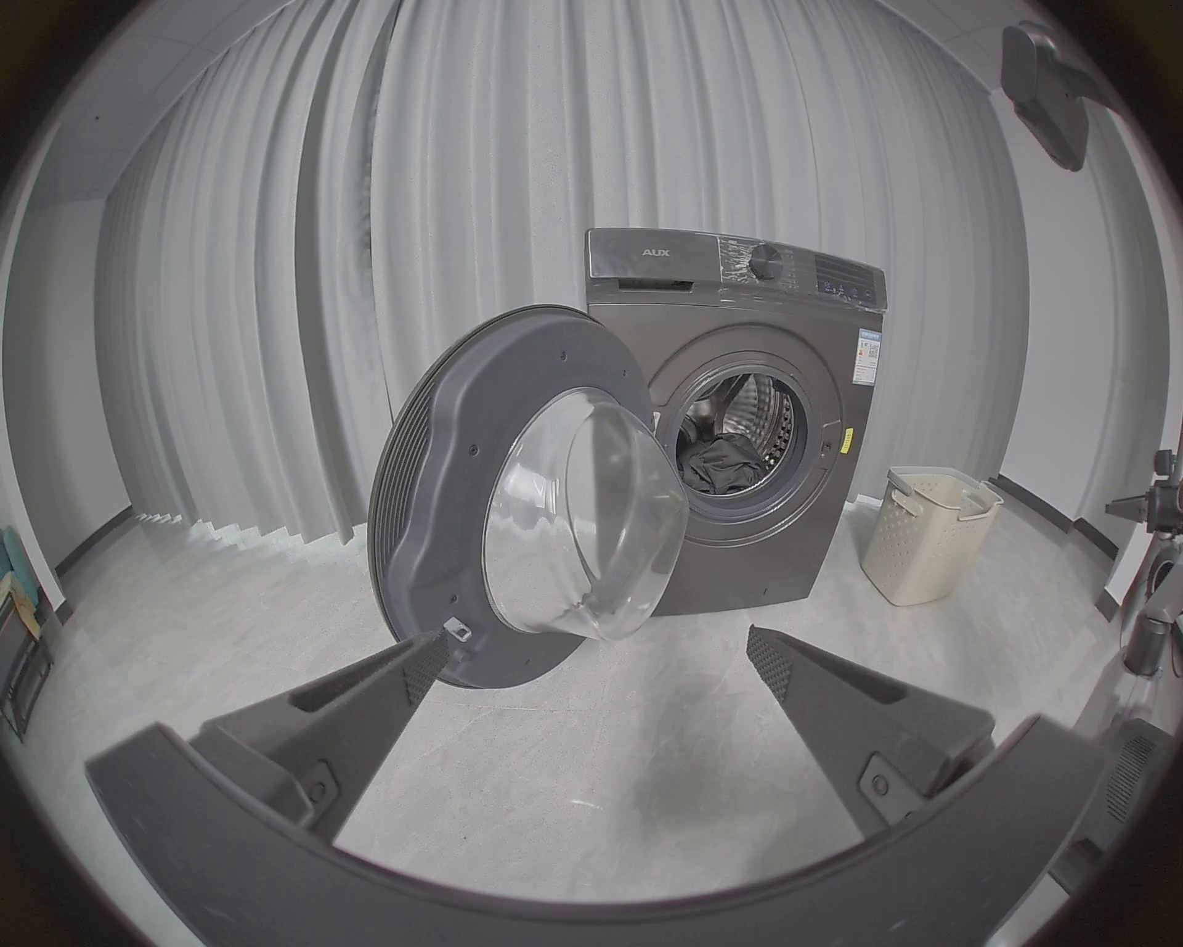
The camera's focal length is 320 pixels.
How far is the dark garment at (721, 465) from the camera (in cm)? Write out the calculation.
Physical span: about 13.1 cm
Edges: (713, 439), (730, 492)
Span in pixels = sqrt((730 - 713)^2 + (492 - 439)^2) = 56 px
Distance from the camera = focal length * physical span / span in pixels = 320 * 13.1 / 56 = 74.9 cm
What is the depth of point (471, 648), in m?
0.255
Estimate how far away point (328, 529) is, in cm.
106.0
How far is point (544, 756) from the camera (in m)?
0.462
